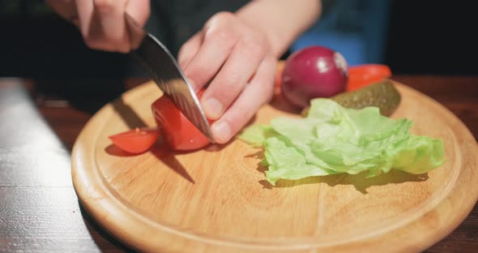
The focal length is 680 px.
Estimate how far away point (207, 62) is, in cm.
59.6
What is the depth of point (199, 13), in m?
0.840
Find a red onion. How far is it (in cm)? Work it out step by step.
Position in the image: (313, 75)
Opposite edges: (281, 88), (346, 62)
Size in pixels = sqrt((346 - 281)**2 + (88 - 62)**2) = 70 px
Actual size ~ 7.0 cm
Depth = focal length * actual size / size in pixels = 680 * 7.0 / 70 = 68.0 cm
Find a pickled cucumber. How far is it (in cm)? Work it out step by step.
Position in the image: (370, 97)
Opposite edges: (302, 111), (400, 96)
Size in pixels = sqrt((400 - 302)**2 + (111 - 96)**2) = 99 px
Actual size ~ 9.5 cm
Depth = focal length * actual size / size in pixels = 680 * 9.5 / 99 = 65.3 cm
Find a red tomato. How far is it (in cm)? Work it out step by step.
Position in the image: (177, 126)
Opposite edges: (155, 101), (197, 148)
Size in pixels = sqrt((197 - 155)**2 + (148 - 101)**2) = 63 px
Actual size ~ 5.4 cm
Depth = focal length * actual size / size in pixels = 680 * 5.4 / 63 = 58.3 cm
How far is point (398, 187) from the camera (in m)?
0.530
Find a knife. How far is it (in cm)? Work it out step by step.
Position in the image: (167, 75)
Opposite edges: (125, 13), (214, 141)
Size in pixels = sqrt((214 - 125)**2 + (141 - 13)**2) = 156 px
Actual size ~ 12.7 cm
Depth = focal length * actual size / size in pixels = 680 * 12.7 / 156 = 55.4 cm
